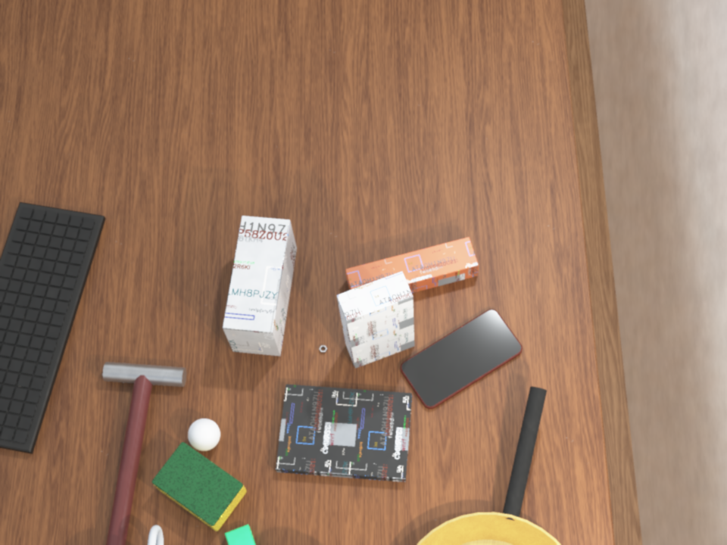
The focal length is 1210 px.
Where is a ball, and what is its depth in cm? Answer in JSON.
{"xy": [204, 434], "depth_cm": 160.0}
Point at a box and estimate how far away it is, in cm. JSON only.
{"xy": [422, 266], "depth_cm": 168.2}
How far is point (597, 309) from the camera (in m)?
2.558
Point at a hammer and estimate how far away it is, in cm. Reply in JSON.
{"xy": [134, 434], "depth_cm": 162.2}
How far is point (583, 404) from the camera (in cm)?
163.3
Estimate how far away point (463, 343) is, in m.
1.667
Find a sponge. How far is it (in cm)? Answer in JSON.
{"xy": [199, 486], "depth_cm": 157.5}
